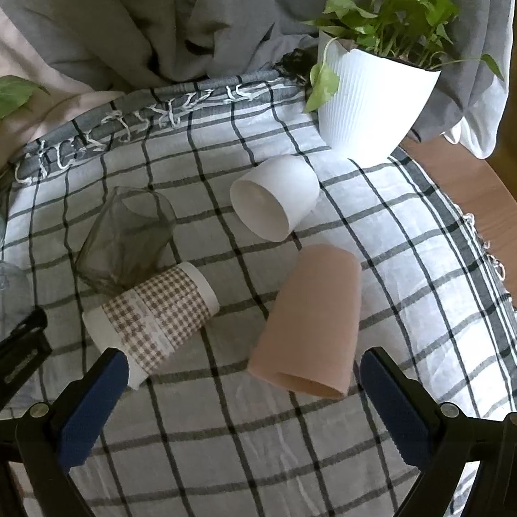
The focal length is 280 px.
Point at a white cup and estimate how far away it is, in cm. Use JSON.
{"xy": [271, 198], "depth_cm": 22.6}
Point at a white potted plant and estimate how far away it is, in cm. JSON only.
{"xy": [353, 103], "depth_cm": 24.3}
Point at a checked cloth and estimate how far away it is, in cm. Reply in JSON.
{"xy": [212, 457], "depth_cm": 19.5}
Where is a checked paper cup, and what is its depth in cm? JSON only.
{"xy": [146, 322], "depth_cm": 18.2}
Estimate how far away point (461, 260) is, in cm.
25.6
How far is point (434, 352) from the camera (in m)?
0.219
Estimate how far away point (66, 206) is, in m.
0.308
